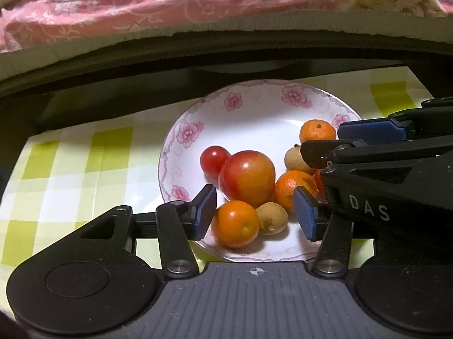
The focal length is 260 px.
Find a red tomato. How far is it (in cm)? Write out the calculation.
Position in the image: (214, 157)
Edge pixels: (204, 173), (221, 146)
Size in the image = √((221 - 204)² + (173 - 146)²) = 32 px
Physical size ≈ 2.6 cm
Distance = focal length × physical size / size in the image = 260 × 2.6 / 32 = 21.1 cm
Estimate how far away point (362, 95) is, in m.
0.279
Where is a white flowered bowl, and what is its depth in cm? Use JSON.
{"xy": [261, 115], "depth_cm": 25.6}
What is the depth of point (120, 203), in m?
0.204
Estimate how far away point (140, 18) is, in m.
0.187
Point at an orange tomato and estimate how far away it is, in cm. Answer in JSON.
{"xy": [235, 224], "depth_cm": 15.1}
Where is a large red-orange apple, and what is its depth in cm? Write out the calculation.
Position in the image: (246, 175)
Edge pixels: (221, 168), (274, 185)
Size in the image = √((274 - 221)² + (185 - 168)²) = 56 px
Physical size ≈ 4.0 cm
Distance = focal length × physical size / size in the image = 260 × 4.0 / 56 = 18.6 cm
